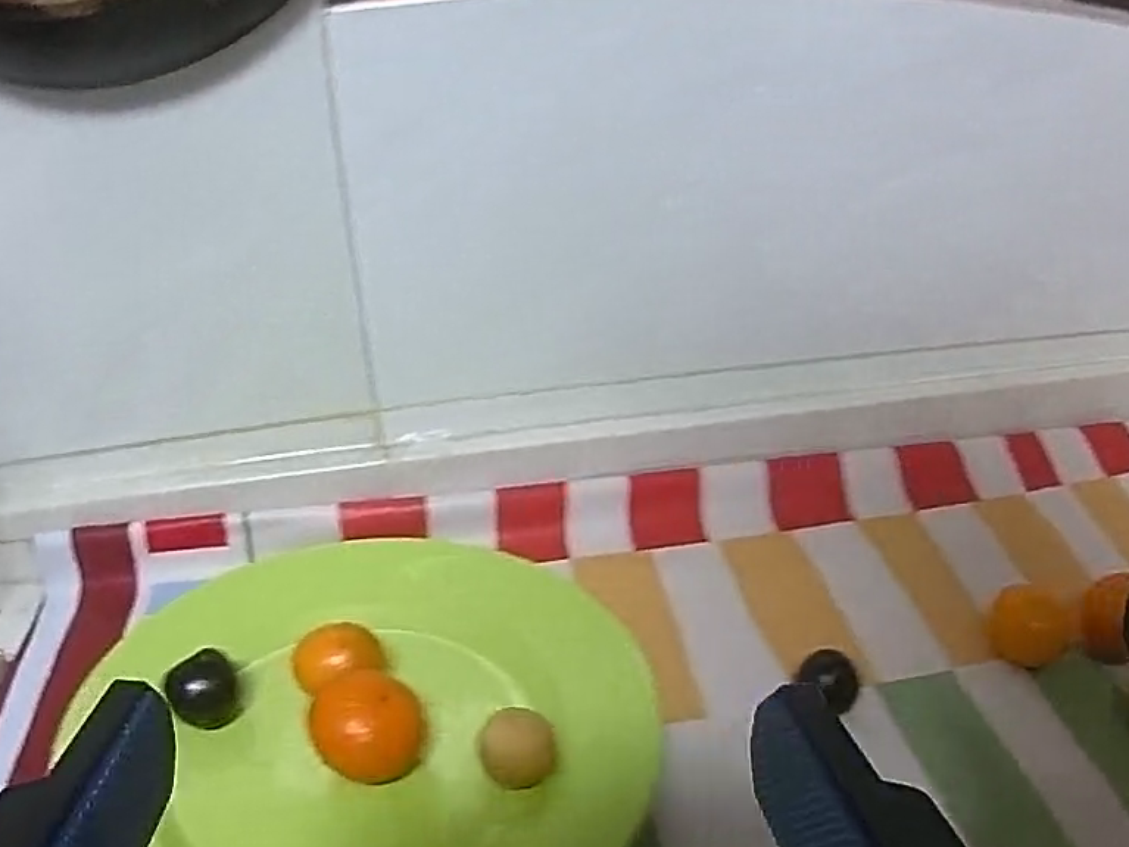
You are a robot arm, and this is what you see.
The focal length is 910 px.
Would you mind estimating how wide the small orange seen at x=362, y=721 is (inches)? Number only. 1.5
Depth of the small orange seen at x=362, y=721 from the viewer (inches)? Number only. 11.3
